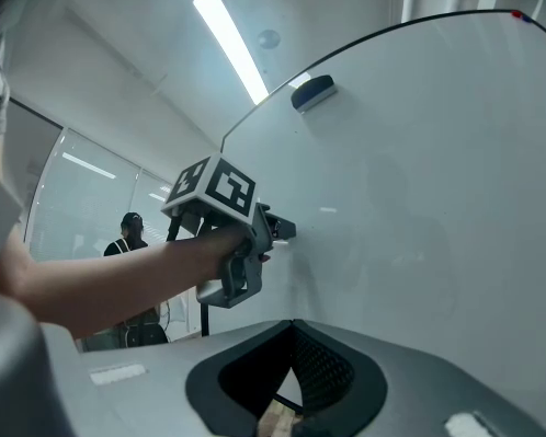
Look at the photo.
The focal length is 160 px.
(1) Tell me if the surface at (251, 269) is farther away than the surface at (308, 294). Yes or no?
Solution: No
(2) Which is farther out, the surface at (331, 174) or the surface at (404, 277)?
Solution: The surface at (331, 174)
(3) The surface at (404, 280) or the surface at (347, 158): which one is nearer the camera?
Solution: The surface at (404, 280)
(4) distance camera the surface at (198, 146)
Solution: 288.7 cm
